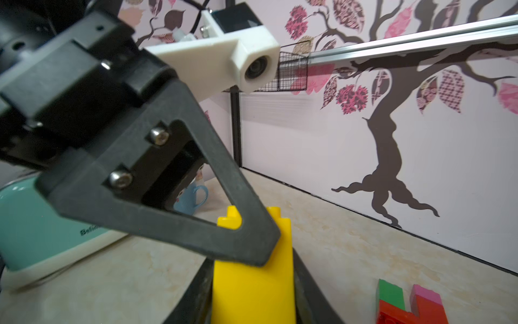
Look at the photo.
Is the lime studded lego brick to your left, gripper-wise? no
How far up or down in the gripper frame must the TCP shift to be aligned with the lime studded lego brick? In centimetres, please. 22.9 centimeters down
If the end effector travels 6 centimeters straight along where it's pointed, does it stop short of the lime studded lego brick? yes
